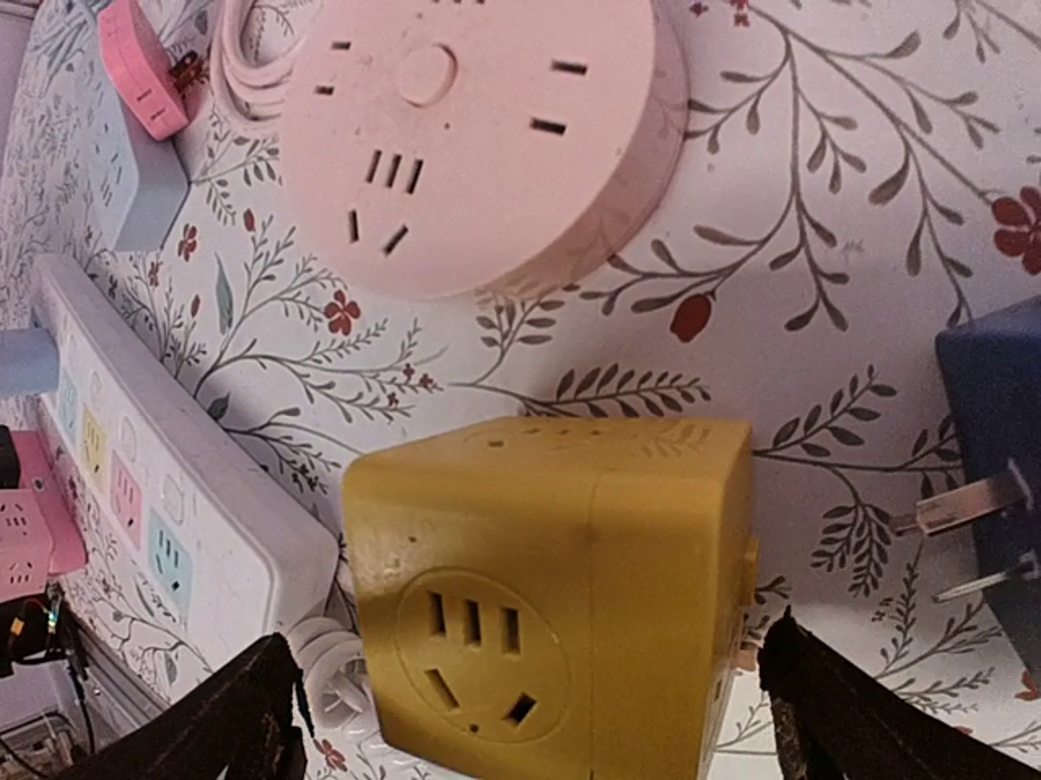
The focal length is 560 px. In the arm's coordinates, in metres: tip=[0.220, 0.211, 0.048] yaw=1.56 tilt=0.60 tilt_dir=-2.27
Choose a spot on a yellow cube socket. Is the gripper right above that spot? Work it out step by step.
Yellow cube socket: at (555, 569)
Going straight down, the gripper lands at: (530, 670)
Offset right in the picture ≈ 0.013 m
Offset up in the picture ≈ 0.030 m
Picture right, in the arm's axes = (cos(yaw), sin(yaw)) = (cos(1.56), sin(1.56)) = (0.011, 1.000)
Picture up, in the arm's axes = (-sin(yaw), cos(yaw)) = (-1.000, 0.011)
Move = offset right * picture right + offset up * picture up = 0.013 * (0.011, 1.000) + 0.030 * (-1.000, 0.011) = (-0.030, 0.013) m
New position = tip + move = (0.220, 0.211) + (-0.030, 0.013) = (0.190, 0.224) m
Length of the move = sqrt((-0.030)^2 + 0.013^2) = 0.033 m
Lined up (within 0.02 m)? 0.033 >= 0.02, so no
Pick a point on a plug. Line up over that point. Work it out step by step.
Plug: at (988, 356)
Going straight down, the gripper lands at: (530, 670)
Offset right in the picture ≈ 0.073 m
Offset up in the picture ≈ 0.058 m
Picture right, in the arm's axes = (cos(yaw), sin(yaw)) = (cos(1.56), sin(1.56)) = (0.011, 1.000)
Picture up, in the arm's axes = (-sin(yaw), cos(yaw)) = (-1.000, 0.011)
Move = offset right * picture right + offset up * picture up = 0.073 * (0.011, 1.000) + 0.058 * (-1.000, 0.011) = (-0.057, 0.074) m
New position = tip + move = (0.220, 0.211) + (-0.057, 0.074) = (0.163, 0.285) m
Length of the move = sqrt((-0.057)^2 + 0.074^2) = 0.093 m
Lined up to begin with (within 0.02 m)? 0.093 >= 0.02, so no
